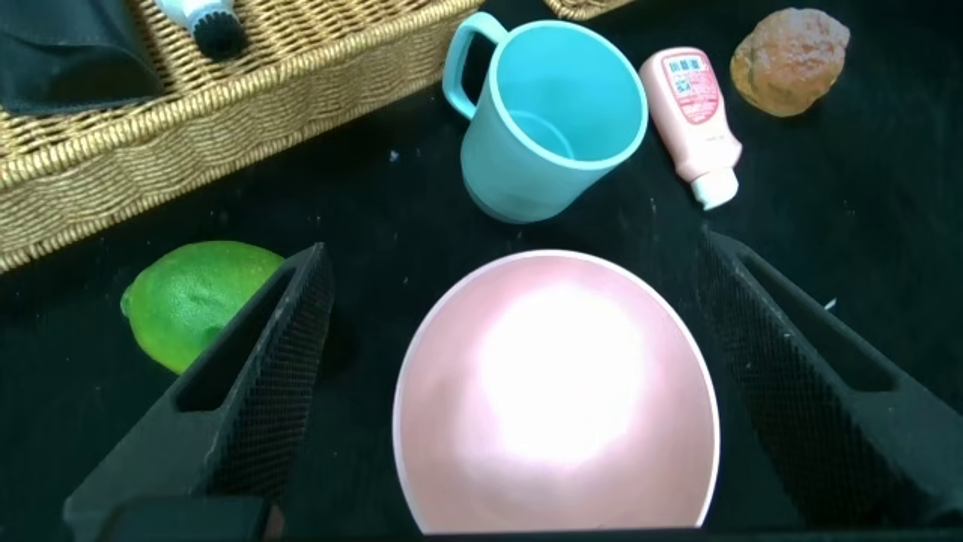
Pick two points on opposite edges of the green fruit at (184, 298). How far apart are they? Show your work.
True span ≈ 5.7 cm
Opposite edges: (141, 348), (234, 241)
Span in the image = sqrt((234 - 141)^2 + (348 - 241)^2) = 142 px
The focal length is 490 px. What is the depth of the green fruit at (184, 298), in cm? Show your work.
Distance from the camera = focal length * true span / span in the image = 490 * 5.7 / 142 = 19.7 cm
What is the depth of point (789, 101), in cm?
37.2
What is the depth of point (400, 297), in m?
0.277
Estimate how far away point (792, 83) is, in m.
0.358
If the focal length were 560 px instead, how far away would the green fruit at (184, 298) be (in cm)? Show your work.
Distance from the camera = focal length * true span / span in the image = 560 * 5.7 / 142 = 22.5 cm
